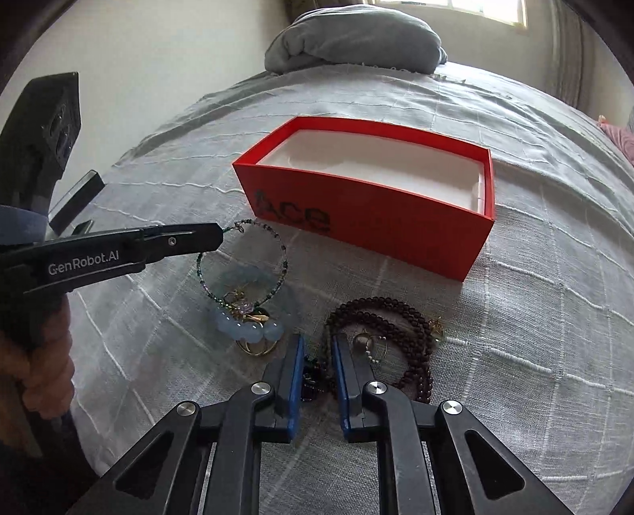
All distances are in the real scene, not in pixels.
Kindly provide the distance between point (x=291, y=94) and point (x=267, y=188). approx 43.7cm
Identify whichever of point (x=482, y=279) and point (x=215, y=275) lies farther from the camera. Point (x=215, y=275) is the farther one.
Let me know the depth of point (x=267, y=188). About 17.5cm.
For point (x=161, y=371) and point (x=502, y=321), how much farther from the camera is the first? Depth difference is 2.0cm.
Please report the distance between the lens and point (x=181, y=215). Point (x=181, y=215) sits about 24.6cm away.
